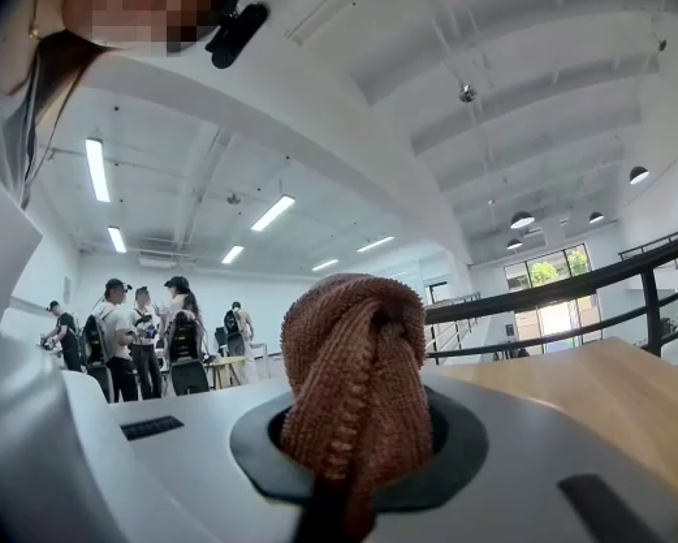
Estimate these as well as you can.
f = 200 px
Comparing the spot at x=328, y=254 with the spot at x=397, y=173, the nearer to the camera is the spot at x=397, y=173.
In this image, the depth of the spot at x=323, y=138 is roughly 1.3 m.
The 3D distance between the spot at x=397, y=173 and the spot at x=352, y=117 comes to 1.0 m.
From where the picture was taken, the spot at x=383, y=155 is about 2.1 m away.
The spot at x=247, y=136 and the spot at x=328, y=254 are 6.7 m apart.
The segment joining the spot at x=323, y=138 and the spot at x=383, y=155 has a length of 1.1 m.
